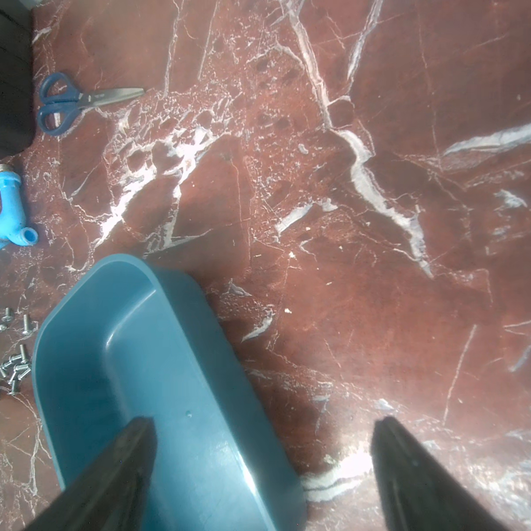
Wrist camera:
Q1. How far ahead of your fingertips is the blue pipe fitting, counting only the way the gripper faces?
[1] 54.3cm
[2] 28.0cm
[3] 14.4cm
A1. 2

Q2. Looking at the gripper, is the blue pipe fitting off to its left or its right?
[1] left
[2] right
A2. 1

